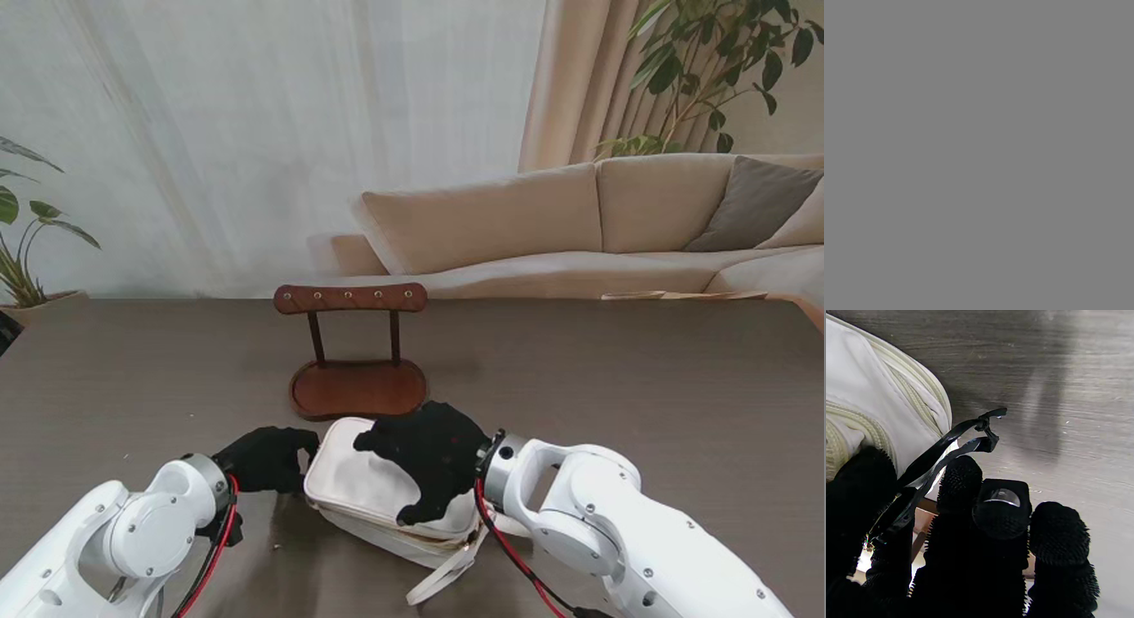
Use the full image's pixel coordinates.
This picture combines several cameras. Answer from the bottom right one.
| foreground pick, pixel x=1004, y=528 vs pixel x=937, y=397 | Pixel x=1004, y=528. |
| pixel x=1078, y=426 depth (from camera) | 0.12 metres. |
| viewer distance to pixel x=1065, y=537 | 0.09 metres. |
